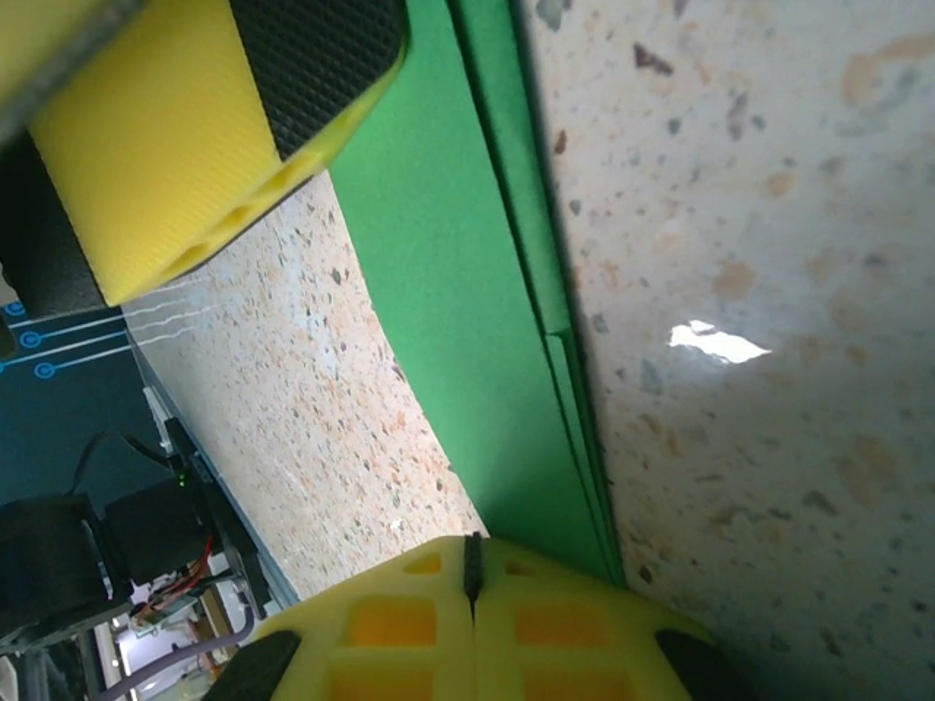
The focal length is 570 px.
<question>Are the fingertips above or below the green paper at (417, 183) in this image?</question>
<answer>below</answer>
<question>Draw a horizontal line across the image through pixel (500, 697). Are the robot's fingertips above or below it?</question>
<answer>above</answer>
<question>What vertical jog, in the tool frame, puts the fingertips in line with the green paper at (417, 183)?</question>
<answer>6.0 cm up</answer>
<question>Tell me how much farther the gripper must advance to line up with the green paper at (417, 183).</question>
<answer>approx. 0.7 cm</answer>
